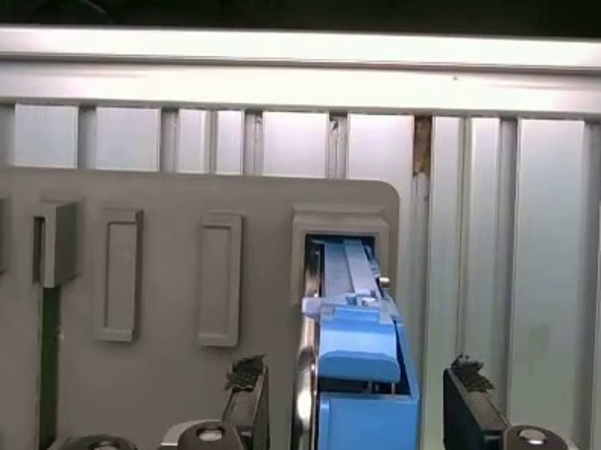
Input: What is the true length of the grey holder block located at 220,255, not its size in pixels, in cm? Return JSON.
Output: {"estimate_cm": 5.9}
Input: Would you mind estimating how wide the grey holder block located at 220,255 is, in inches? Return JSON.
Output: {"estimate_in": 0.7}
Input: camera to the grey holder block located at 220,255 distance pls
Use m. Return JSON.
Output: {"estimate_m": 0.267}
